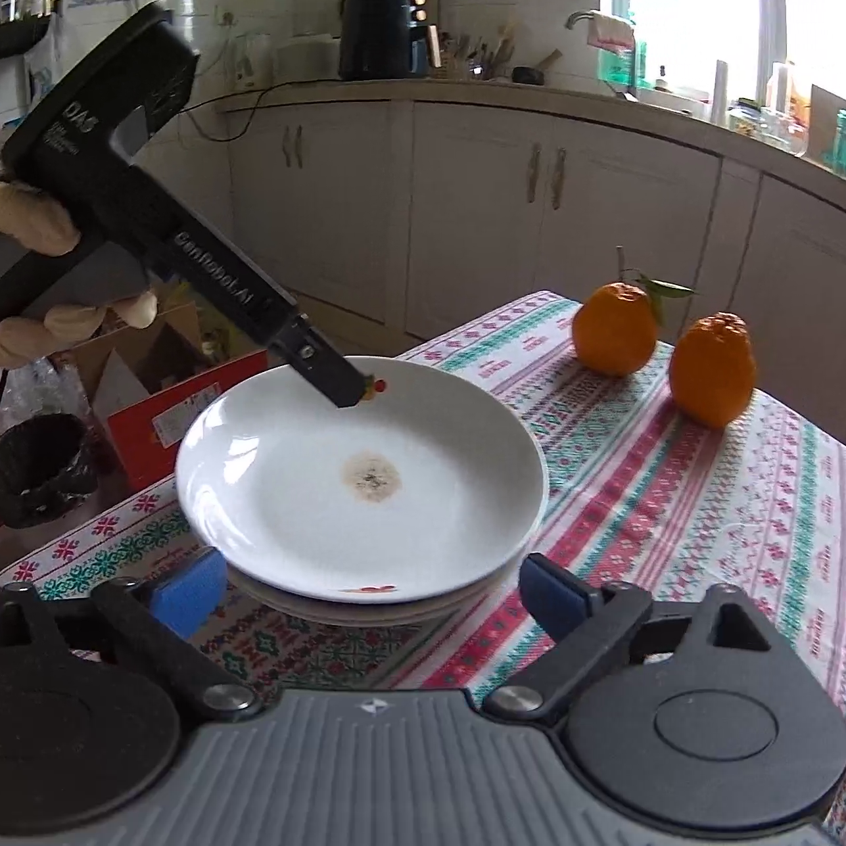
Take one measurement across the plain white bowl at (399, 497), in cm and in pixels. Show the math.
True span ≈ 17.7 cm
Edge pixels: (177, 479), (547, 479)
Span in the image = 547 - 177 = 370 px
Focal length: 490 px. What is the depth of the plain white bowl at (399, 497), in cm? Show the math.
Depth = focal length × true span / span in the image = 490 × 17.7 / 370 = 23.4 cm
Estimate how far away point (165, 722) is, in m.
0.048
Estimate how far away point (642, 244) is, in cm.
85.6
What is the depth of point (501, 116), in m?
0.907
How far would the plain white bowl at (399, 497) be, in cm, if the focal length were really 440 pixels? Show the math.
Depth = focal length × true span / span in the image = 440 × 17.7 / 370 = 21.0 cm
